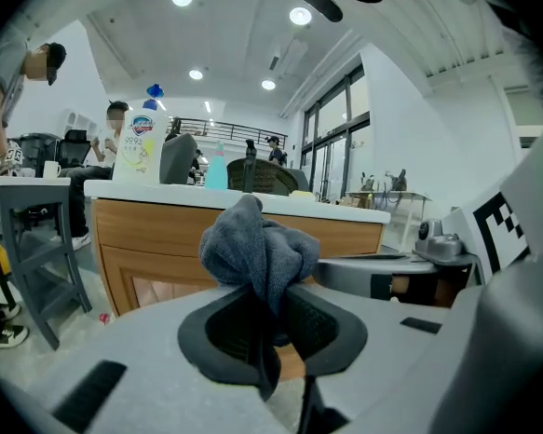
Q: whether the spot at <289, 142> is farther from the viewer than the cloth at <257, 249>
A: Yes
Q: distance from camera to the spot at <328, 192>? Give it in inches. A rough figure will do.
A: Looks like 158 in.
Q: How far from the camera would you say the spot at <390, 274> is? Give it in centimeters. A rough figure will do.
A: That's 7 cm.
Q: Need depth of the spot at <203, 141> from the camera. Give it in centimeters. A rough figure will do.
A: It's roughly 497 cm from the lens.
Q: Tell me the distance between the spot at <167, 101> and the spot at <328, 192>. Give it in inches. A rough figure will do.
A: Looks like 273 in.
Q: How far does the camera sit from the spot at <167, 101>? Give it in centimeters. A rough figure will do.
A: 374 cm or so.
